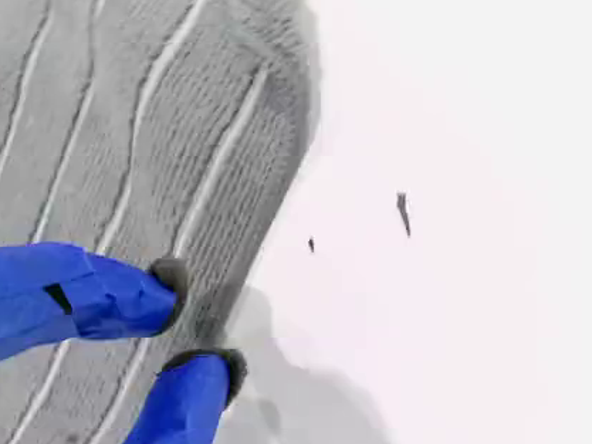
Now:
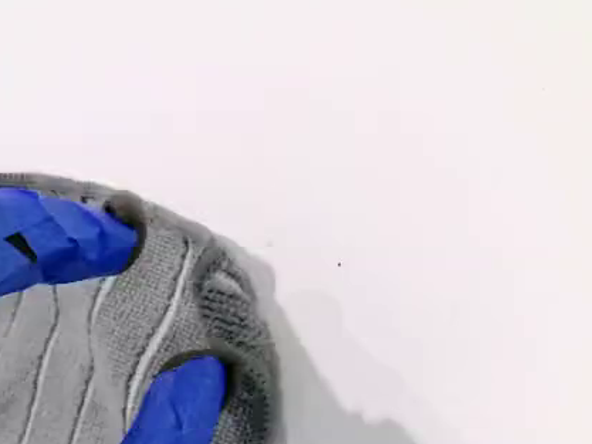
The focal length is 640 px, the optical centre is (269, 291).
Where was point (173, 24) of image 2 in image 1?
out of view
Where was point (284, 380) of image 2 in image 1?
[313, 106]
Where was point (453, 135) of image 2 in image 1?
out of view
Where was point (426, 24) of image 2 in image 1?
out of view
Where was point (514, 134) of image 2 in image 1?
out of view
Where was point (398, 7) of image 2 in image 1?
out of view
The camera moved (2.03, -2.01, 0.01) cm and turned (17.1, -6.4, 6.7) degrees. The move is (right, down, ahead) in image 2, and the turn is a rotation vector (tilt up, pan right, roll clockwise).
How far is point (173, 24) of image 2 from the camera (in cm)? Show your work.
Same point in image 1: out of view, so can't triangulate
Estimated depth: about 18.4 cm
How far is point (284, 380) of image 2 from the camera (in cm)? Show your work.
Same point in image 1: (313, 106)
Lens distortion: small
Without the rotation = (313, 106) rotated by (-17.1, 6.4, -6.7) degrees = (372, 293)
Parallax in x = 372 - 284 = 88 px
Pixels from centre = 372 - 269 = 103 px
Depth = (focal length * move right - pixels from centre * move ahead) / parallax = (640 * 2.03 - 103 * 0.01) / 88 = (1299.2 - 1.03) / 88 = 1298.17 / 88 = 14.8 cm
